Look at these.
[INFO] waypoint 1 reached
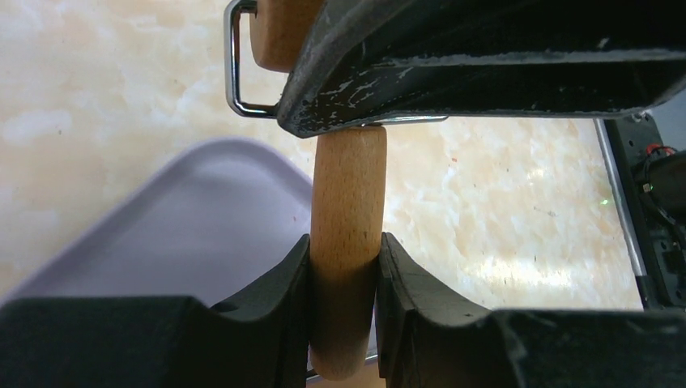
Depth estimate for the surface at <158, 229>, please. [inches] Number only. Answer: 6.4
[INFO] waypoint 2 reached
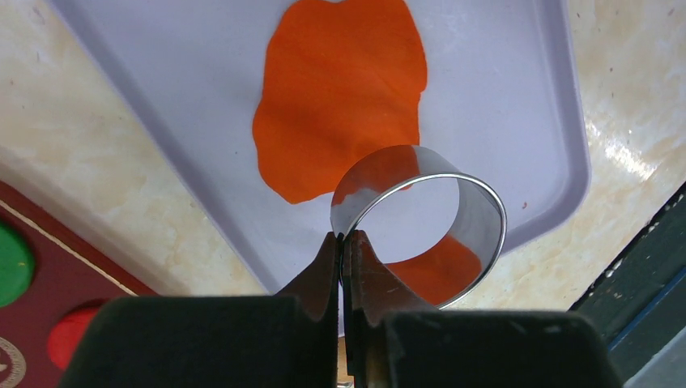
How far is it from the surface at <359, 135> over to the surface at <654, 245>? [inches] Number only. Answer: 10.4
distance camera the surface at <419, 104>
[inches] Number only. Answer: 7.8
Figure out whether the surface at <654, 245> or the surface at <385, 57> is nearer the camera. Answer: surface at <385, 57>
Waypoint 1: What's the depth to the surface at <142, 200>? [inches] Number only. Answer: 6.4
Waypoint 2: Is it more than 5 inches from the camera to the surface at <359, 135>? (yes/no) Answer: Yes
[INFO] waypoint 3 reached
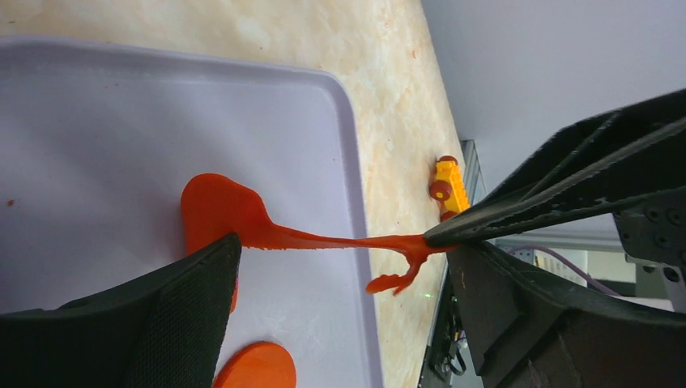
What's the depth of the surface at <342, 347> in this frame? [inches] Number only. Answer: 10.8
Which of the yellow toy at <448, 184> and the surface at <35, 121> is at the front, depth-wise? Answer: surface at <35, 121>
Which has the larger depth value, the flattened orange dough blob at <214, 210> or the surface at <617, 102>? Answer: surface at <617, 102>
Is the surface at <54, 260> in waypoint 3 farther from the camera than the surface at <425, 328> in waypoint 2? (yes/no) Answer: Yes
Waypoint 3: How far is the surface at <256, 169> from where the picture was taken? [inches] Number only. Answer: 7.8
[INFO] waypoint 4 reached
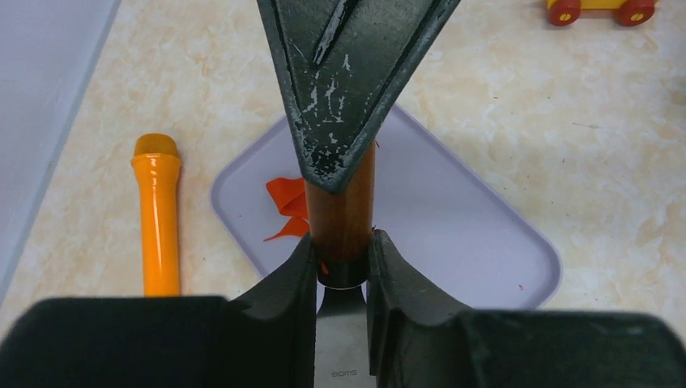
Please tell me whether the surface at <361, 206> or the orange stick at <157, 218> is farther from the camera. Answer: orange stick at <157, 218>
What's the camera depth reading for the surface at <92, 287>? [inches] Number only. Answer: 15.5
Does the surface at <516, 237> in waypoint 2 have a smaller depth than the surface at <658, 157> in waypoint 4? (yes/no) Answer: Yes
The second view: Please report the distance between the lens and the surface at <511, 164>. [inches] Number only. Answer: 8.8
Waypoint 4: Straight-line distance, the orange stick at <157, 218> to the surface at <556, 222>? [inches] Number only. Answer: 15.5
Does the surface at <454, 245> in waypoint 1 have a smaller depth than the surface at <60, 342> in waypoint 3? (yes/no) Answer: No
